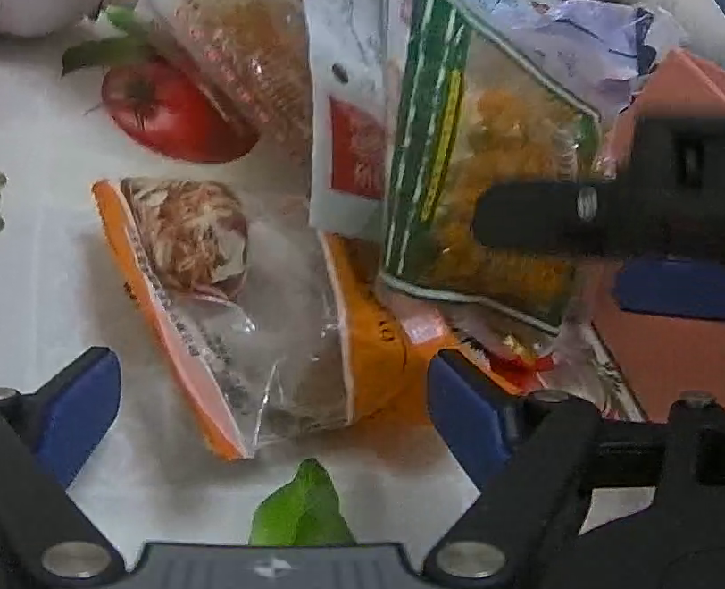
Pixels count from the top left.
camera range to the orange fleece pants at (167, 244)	Not visible.
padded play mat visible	N.
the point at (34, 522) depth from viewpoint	6.6 cm.
